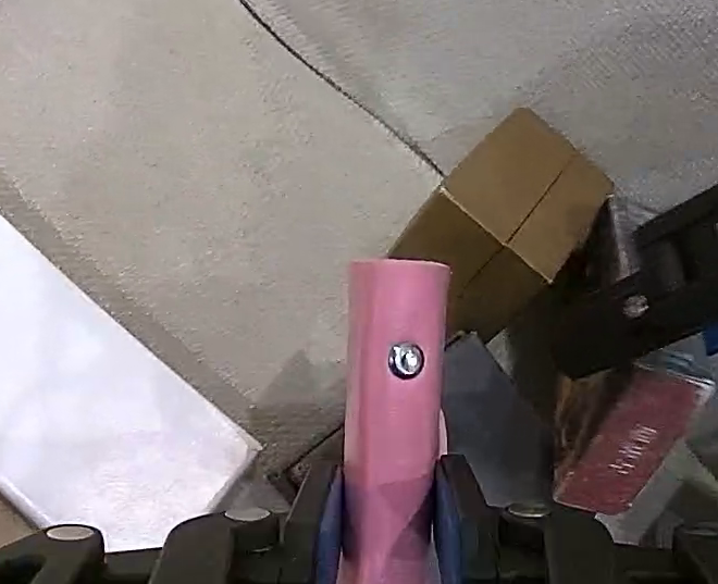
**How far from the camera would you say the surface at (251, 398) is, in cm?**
26.1 cm

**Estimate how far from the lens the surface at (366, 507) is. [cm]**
13.1 cm

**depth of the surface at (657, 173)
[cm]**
23.8 cm

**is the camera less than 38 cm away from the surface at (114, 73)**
Yes

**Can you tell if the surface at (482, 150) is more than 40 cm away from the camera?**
No

